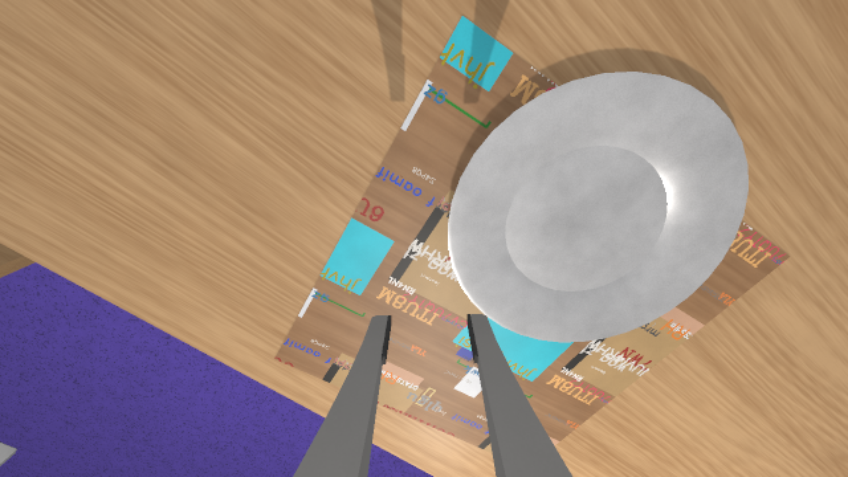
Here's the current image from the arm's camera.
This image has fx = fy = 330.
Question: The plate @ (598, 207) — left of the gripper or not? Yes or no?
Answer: No.

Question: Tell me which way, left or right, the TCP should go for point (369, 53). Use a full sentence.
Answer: The lateral correction needed for point (369, 53) is to the left.

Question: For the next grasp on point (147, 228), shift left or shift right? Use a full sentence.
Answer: To reach point (147, 228), the hand has to go left.

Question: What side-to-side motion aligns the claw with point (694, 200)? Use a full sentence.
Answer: The left/right displacement of point (694, 200) relative to the tool tip is 7.1 inches right.

